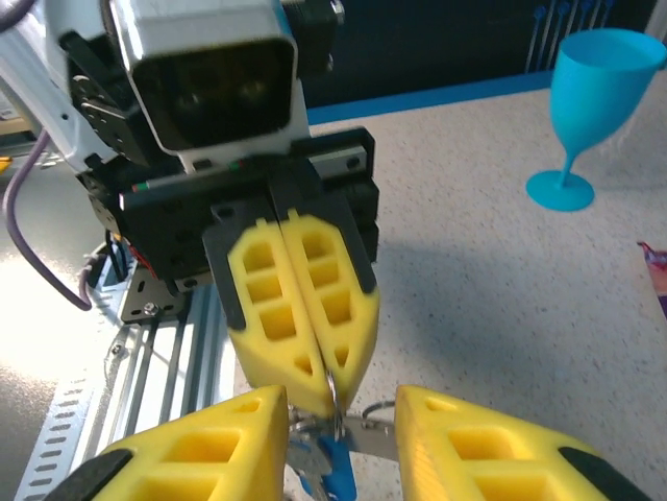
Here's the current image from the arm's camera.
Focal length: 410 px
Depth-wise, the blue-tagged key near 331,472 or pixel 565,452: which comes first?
pixel 565,452
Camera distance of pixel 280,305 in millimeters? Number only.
128
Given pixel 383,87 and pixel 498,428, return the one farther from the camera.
pixel 383,87
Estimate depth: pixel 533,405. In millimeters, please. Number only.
326
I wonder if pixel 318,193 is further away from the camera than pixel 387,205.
no
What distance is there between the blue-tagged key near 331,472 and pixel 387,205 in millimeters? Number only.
402
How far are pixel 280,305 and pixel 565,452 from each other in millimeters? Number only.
86
